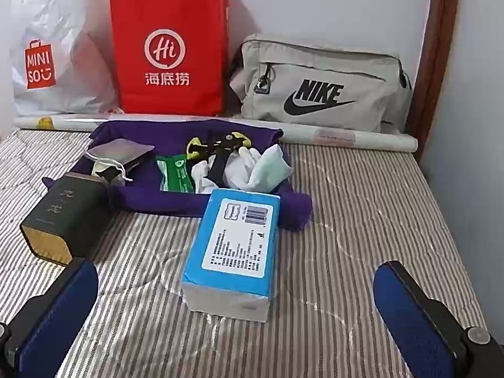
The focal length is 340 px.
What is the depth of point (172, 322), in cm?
33.5
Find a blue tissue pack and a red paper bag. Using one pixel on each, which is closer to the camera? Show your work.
Blue tissue pack: at (231, 259), depth: about 34.0 cm
Red paper bag: at (170, 33), depth: about 61.6 cm
Comparison: 34.0 < 61.6
Answer: blue tissue pack
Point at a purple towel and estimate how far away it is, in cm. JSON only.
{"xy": [170, 138], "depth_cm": 62.4}
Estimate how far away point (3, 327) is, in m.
0.065
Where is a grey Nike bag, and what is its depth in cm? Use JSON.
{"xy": [285, 82], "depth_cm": 63.6}
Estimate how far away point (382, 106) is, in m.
0.644
